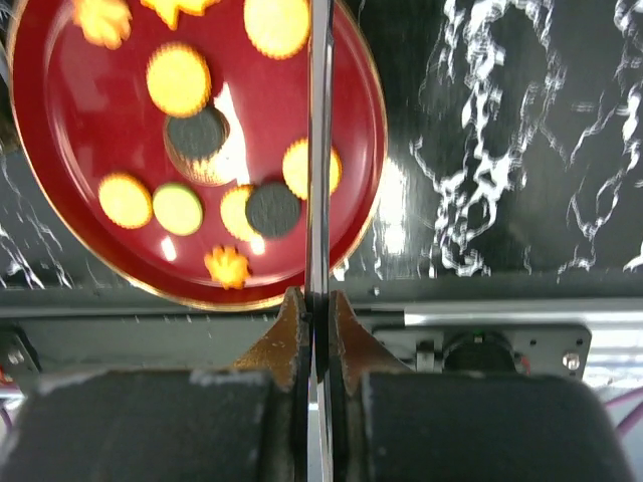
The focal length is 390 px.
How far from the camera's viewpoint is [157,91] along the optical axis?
0.293 meters

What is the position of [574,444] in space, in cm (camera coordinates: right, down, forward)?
(1.9, 1.5, 3.0)

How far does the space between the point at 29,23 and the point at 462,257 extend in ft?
1.268

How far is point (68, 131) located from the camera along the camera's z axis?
33.9cm

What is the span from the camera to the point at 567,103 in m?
0.280

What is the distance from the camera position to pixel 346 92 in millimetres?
296

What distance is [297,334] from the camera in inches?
3.86

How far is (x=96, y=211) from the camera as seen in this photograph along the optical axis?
369 mm

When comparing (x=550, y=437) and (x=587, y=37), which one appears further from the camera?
(x=587, y=37)

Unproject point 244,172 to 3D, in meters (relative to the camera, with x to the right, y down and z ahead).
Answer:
(-0.069, -0.062, 0.334)

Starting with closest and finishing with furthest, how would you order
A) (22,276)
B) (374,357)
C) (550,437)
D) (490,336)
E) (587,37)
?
(550,437) < (374,357) < (587,37) < (490,336) < (22,276)

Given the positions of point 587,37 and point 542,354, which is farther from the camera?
point 542,354

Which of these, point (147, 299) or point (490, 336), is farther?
point (147, 299)

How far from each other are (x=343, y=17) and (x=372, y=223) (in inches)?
6.30

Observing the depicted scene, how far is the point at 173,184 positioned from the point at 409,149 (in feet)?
0.674

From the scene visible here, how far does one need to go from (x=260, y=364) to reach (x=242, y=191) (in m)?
0.267

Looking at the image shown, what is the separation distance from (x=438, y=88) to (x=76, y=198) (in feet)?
1.081

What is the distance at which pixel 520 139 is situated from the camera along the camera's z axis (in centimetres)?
29.5

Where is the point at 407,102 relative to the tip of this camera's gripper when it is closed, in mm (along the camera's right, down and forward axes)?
(63, -127, 146)

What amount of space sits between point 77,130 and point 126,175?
2.11 inches

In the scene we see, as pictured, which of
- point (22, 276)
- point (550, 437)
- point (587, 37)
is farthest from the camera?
point (22, 276)

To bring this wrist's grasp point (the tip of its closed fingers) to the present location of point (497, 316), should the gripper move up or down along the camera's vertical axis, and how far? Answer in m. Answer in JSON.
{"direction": "down", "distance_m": 0.048}

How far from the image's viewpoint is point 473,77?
281mm

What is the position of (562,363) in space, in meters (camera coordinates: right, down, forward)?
(0.225, 0.112, 0.370)

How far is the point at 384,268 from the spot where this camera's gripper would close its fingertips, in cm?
22.1

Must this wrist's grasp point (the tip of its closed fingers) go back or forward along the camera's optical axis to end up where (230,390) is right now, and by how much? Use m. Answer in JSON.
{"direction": "back", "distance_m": 0.110}

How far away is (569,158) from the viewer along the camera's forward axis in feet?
0.972
